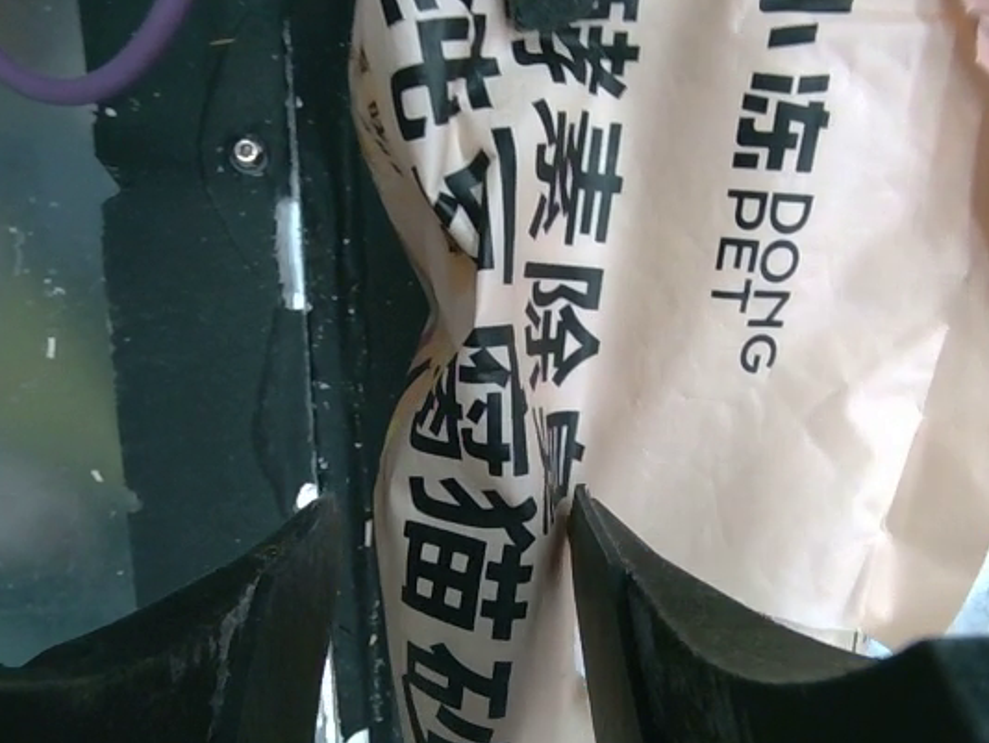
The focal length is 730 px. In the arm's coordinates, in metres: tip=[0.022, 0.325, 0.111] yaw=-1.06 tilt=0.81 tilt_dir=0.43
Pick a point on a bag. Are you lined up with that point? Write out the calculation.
Bag: pixel (713, 223)
Spot straight below the gripper: (453, 518)
Gap right in the picture ≈ 0.058 m
Gap up in the picture ≈ 0.063 m
Picture right, in the arm's axes = (cos(yaw), sin(yaw)) = (cos(-1.06), sin(-1.06)) = (0.489, -0.872)
Picture up, in the arm's axes = (-sin(yaw), cos(yaw)) = (0.872, 0.489)
Move = gap right × picture right + gap up × picture up = 0.058 × (0.489, -0.872) + 0.063 × (0.872, 0.489) = (0.083, -0.020) m
New position = tip + move = (0.022, 0.325) + (0.083, -0.020) = (0.105, 0.305) m
Length of the move = √(0.083² + (-0.020)²) = 0.085 m
Lined up (within 0.02 m)? 0.085 ≥ 0.02, so no
